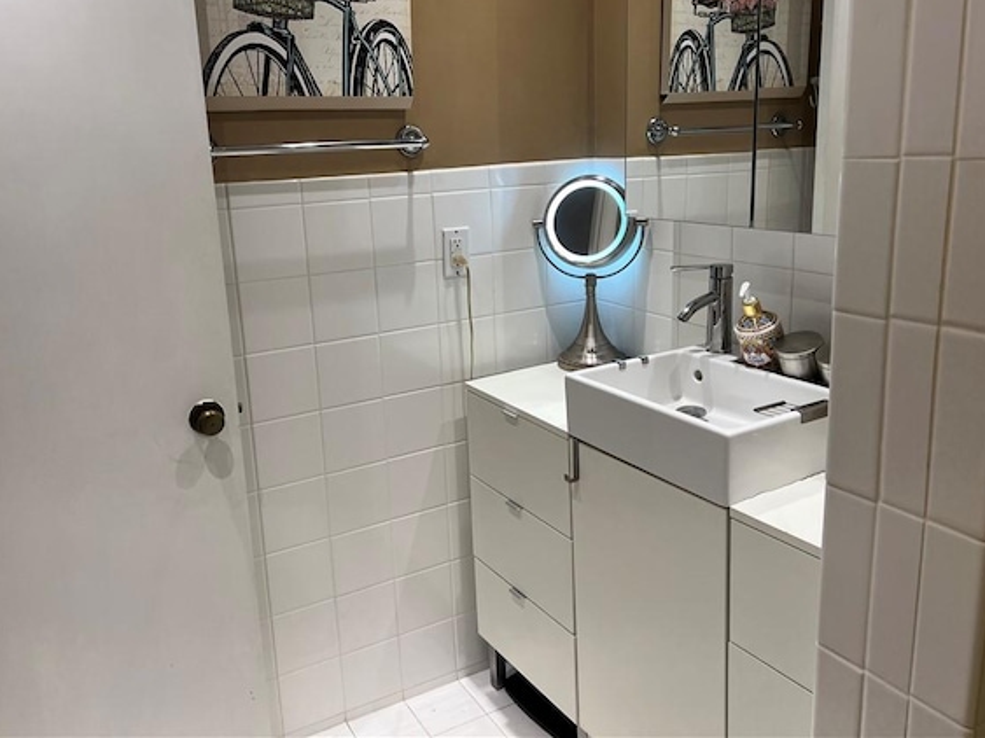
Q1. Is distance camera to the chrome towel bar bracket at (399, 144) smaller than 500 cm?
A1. Yes.

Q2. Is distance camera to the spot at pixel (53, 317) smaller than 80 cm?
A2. No.

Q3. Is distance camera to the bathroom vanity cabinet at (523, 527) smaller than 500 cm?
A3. Yes.

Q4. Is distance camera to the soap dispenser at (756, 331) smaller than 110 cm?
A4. No.

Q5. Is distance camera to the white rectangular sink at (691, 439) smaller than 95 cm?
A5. No.

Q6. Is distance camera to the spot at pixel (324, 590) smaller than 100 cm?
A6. No.

